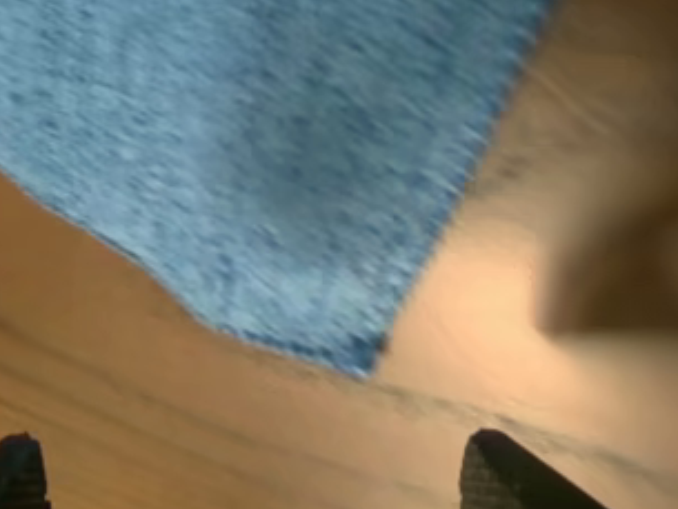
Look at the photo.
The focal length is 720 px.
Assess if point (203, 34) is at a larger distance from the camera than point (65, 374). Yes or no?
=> no
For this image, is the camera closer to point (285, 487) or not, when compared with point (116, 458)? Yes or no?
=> yes
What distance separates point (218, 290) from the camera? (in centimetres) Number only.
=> 13.4
